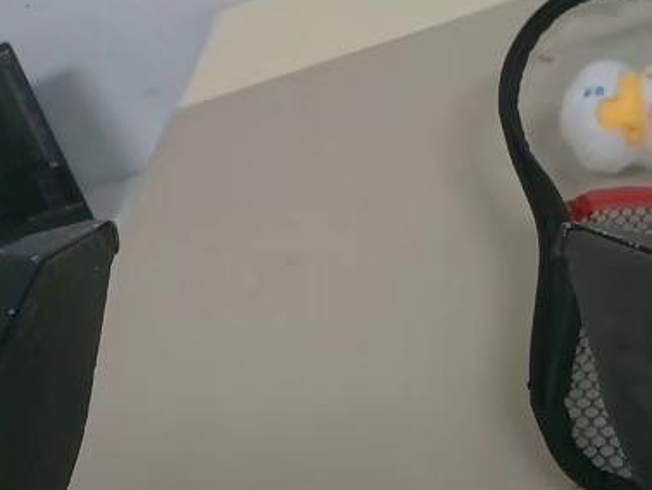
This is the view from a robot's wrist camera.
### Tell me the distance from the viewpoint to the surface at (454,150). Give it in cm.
From the lens, the surface at (454,150) is about 35.2 cm away.

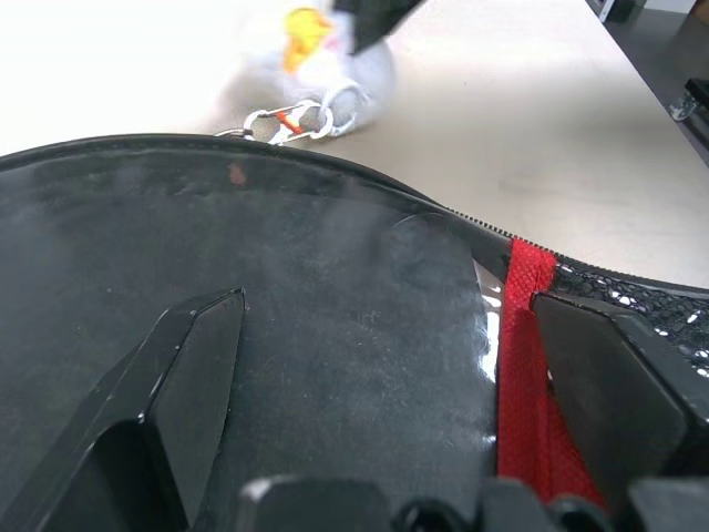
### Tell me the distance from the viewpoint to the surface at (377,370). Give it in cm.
From the lens, the surface at (377,370) is about 10.0 cm away.

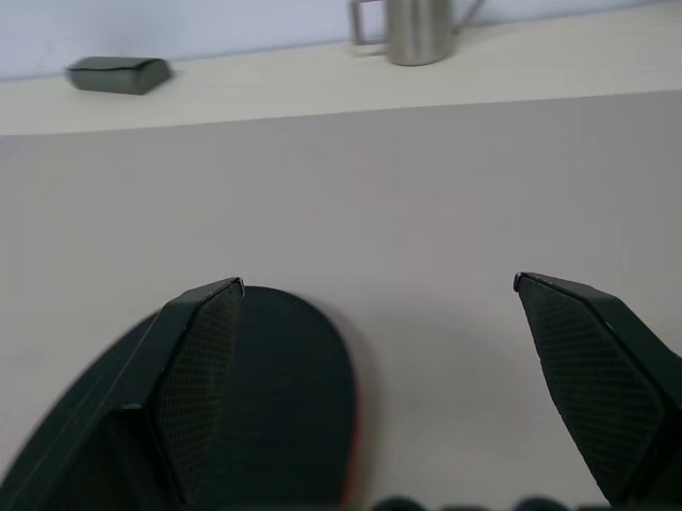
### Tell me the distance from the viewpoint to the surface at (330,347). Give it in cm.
From the lens, the surface at (330,347) is about 19.7 cm away.

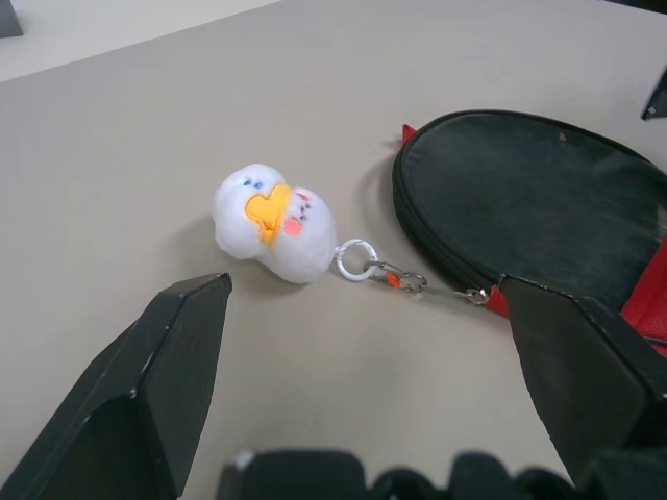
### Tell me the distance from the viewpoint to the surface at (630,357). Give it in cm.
From the lens, the surface at (630,357) is about 6.3 cm away.

